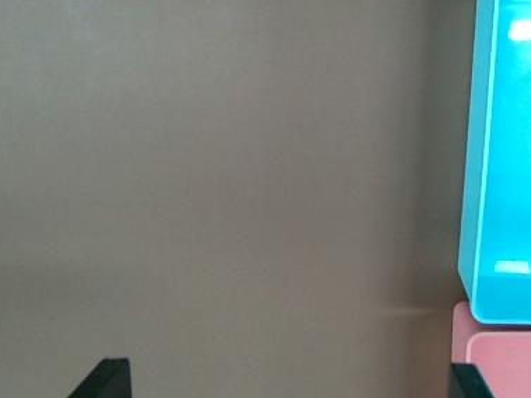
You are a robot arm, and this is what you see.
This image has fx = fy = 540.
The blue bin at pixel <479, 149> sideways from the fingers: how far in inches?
For the blue bin at pixel <479, 149>: 5.8 inches right.
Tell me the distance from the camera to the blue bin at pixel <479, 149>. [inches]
Roughly 18.9 inches from the viewpoint.
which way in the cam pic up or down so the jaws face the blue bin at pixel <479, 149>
The gripper should go up.
